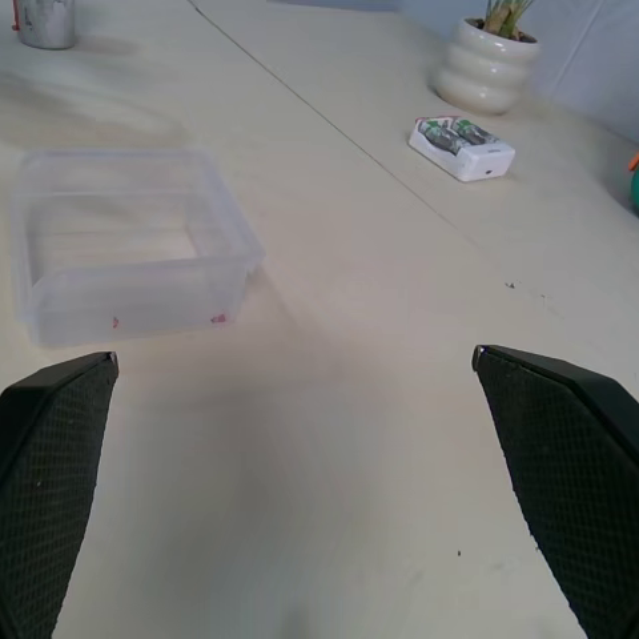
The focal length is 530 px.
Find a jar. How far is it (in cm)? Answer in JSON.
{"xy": [47, 21], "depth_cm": 48.3}
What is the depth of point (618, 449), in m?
0.064
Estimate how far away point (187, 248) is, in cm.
31.9
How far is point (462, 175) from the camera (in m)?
0.477
